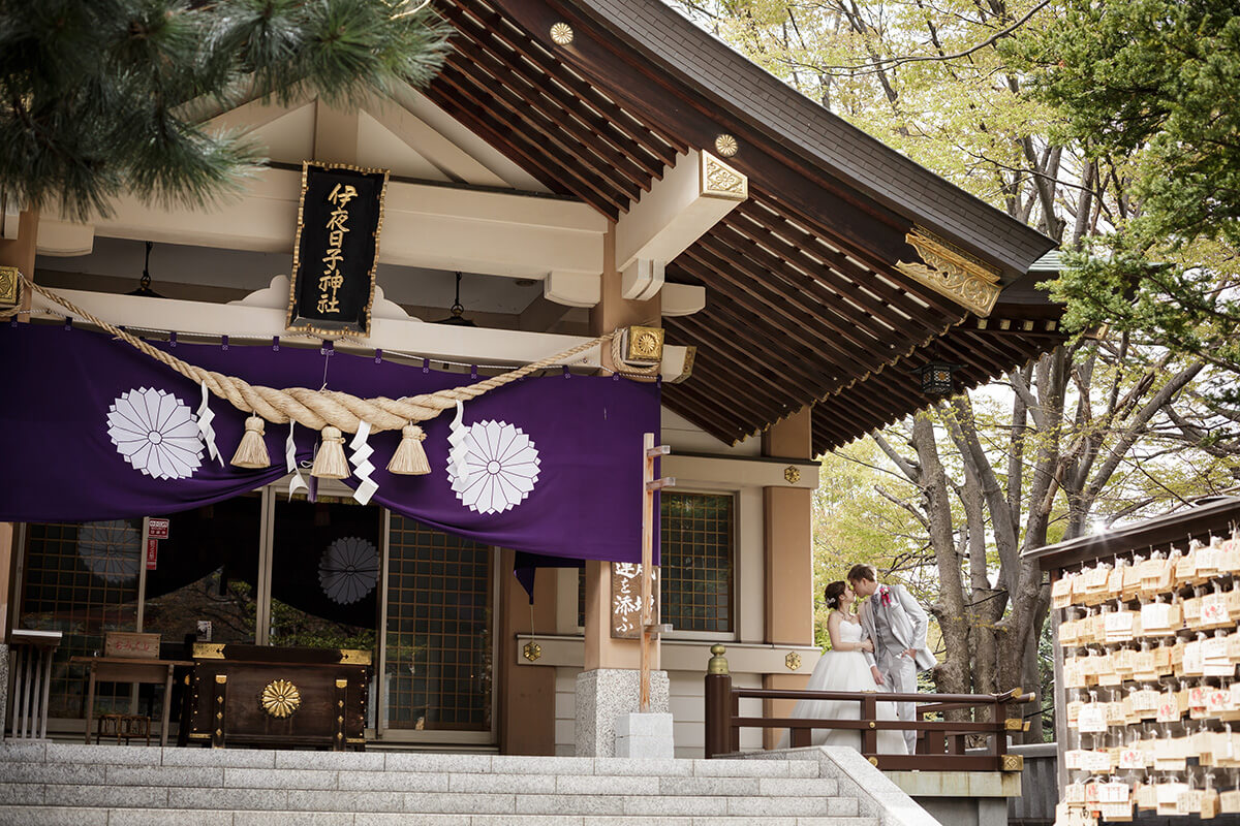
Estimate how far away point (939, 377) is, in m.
9.29
